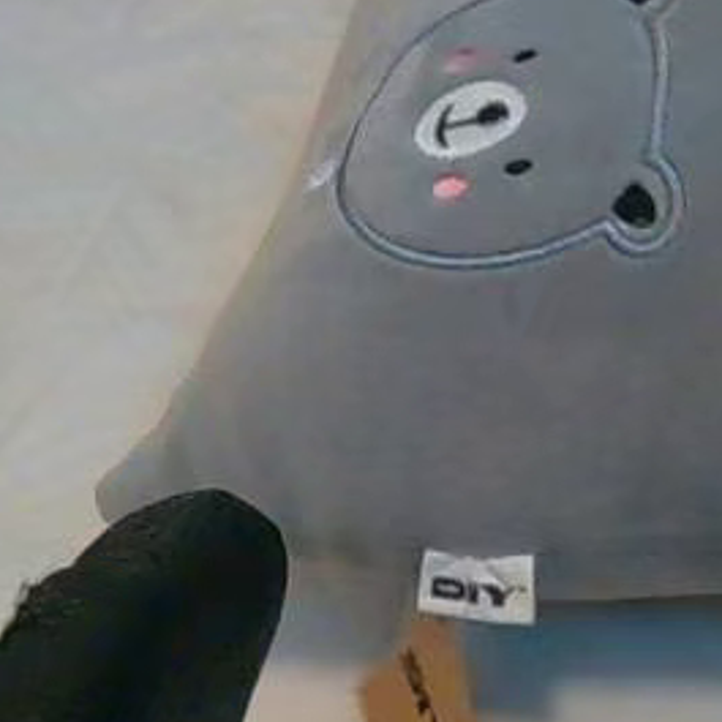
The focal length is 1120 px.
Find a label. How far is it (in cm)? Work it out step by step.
Position in the image: (456, 584)
Opposite edges: (421, 585), (535, 592)
Span in pixels = sqrt((535 - 421)**2 + (592 - 585)**2) = 114 px
Physical span ~ 2.5 cm
Distance = focal length * physical span / span in pixels = 1120 * 2.5 / 114 = 24.6 cm
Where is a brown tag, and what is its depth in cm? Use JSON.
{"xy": [420, 720], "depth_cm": 29.4}
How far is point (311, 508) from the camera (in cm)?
25.2
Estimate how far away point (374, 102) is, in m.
0.260
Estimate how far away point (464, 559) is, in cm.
24.9
